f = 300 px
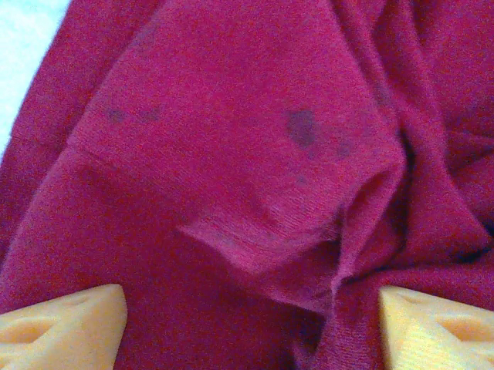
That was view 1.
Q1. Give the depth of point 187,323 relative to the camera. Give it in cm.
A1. 9.7

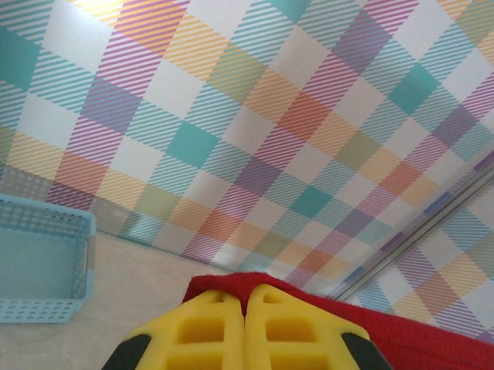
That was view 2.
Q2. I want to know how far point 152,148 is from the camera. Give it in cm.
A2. 63.6

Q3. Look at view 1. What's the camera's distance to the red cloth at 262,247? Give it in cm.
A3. 8.9

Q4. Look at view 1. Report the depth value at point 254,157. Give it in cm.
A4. 8.8

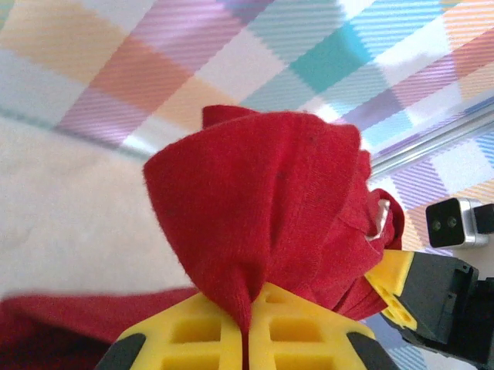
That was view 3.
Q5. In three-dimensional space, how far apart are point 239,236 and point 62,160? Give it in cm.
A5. 37.5

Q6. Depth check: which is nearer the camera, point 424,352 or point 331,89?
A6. point 331,89

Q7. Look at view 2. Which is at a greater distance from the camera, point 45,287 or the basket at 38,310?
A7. point 45,287

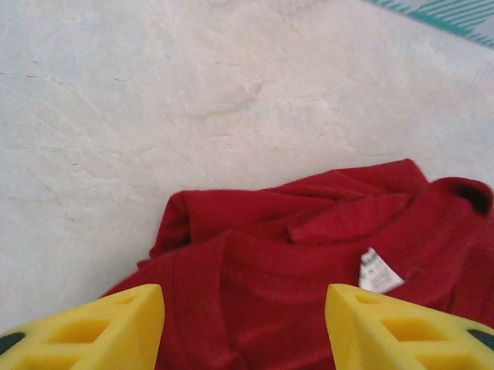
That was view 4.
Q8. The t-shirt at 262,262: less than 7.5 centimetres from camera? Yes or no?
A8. No.

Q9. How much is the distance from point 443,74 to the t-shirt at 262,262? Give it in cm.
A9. 29.2

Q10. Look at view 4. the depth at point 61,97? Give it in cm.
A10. 16.6

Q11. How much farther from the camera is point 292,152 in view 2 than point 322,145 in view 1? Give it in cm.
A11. 61.3

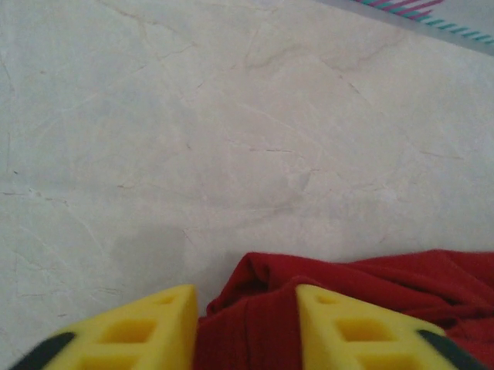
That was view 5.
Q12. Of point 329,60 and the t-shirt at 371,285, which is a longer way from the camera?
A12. point 329,60

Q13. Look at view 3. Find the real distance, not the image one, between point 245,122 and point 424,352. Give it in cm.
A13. 72.6

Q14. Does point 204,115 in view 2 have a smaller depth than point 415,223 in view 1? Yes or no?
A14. No.

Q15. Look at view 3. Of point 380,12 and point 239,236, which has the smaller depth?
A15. point 239,236

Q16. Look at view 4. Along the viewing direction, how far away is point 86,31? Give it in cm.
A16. 18.0

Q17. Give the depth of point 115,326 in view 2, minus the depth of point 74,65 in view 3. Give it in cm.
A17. 24.7

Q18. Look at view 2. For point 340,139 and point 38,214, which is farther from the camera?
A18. point 340,139

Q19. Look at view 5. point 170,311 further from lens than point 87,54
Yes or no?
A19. No.

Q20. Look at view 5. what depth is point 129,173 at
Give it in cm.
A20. 14.0

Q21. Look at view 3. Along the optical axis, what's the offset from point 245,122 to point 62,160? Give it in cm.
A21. 29.2

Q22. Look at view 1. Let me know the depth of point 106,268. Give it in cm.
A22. 9.0

